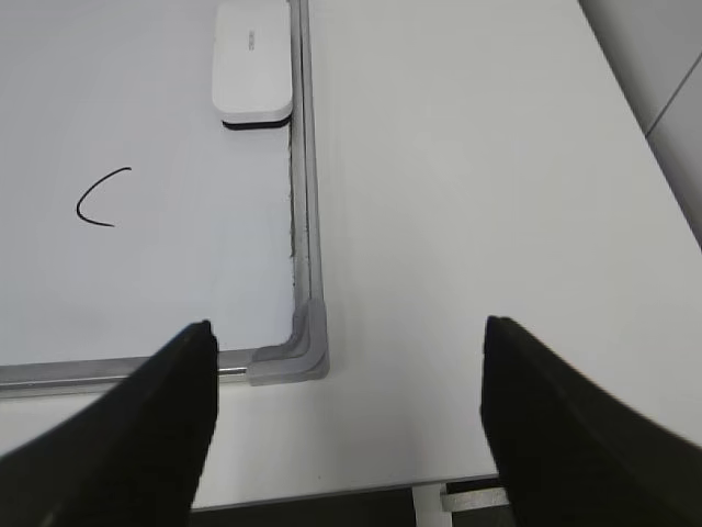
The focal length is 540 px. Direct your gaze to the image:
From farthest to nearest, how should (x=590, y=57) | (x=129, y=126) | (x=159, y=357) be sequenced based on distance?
(x=590, y=57), (x=129, y=126), (x=159, y=357)

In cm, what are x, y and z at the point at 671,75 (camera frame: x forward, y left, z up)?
(42.5, -24.9, 13.2)

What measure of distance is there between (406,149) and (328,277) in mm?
131

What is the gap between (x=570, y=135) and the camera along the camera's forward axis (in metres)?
0.45

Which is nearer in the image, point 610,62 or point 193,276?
point 193,276

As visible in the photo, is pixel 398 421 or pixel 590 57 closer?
pixel 398 421

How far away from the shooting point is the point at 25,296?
352 millimetres

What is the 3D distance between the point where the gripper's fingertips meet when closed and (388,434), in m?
0.22

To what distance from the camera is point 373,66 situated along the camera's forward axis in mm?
485

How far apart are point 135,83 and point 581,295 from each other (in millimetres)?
391

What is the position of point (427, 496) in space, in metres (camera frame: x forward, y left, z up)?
(0.305, -0.041, -0.142)

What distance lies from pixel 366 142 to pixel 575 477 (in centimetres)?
38.1

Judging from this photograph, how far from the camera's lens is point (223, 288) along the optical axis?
14.07 inches

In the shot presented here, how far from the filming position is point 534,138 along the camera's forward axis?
443mm

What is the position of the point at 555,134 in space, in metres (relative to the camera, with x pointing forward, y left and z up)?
(0.445, -0.166, 0.090)

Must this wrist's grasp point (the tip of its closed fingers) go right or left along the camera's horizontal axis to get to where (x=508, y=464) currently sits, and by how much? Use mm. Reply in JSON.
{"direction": "right", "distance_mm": 31}

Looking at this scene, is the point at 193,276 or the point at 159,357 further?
the point at 193,276

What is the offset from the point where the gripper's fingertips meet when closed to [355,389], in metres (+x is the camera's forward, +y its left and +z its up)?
(0.211, -0.003, -0.064)

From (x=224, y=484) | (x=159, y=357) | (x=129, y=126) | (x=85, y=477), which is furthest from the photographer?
(x=129, y=126)

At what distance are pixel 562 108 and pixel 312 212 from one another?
0.781 ft

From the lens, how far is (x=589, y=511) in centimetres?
7.1

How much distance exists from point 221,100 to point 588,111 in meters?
0.31

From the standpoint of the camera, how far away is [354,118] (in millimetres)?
452

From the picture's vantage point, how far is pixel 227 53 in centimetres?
47.2

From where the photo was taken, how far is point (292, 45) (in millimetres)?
485

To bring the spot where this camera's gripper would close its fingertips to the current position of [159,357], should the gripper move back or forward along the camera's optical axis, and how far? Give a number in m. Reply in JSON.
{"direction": "back", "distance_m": 0.021}

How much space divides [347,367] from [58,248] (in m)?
0.21
